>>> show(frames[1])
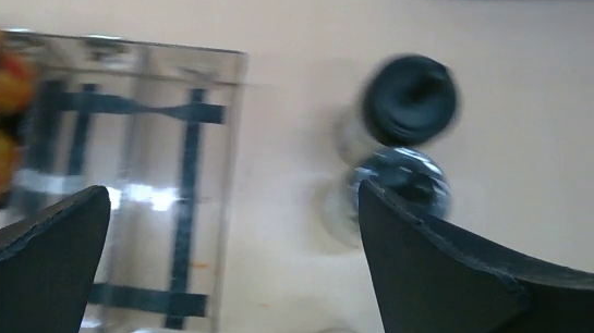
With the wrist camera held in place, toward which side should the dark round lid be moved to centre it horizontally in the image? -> left
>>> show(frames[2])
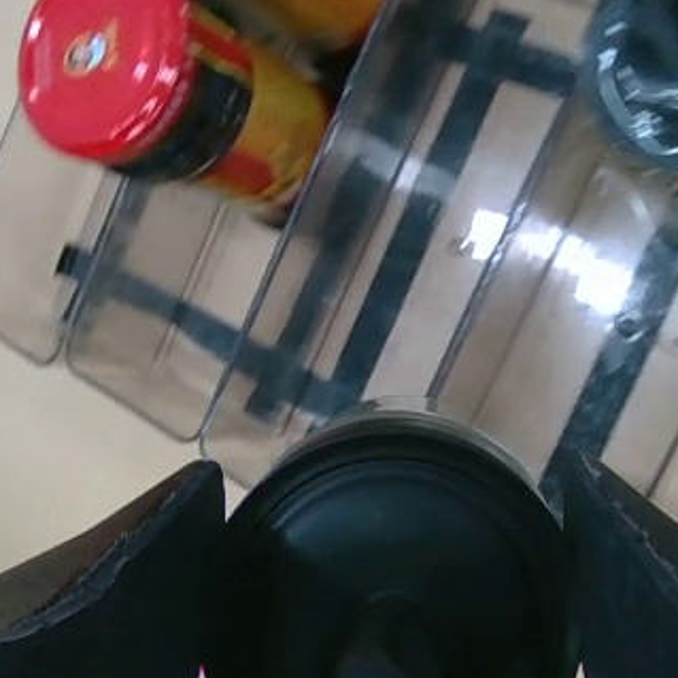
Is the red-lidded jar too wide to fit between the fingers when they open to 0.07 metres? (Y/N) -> N
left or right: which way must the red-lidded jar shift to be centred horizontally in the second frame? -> right
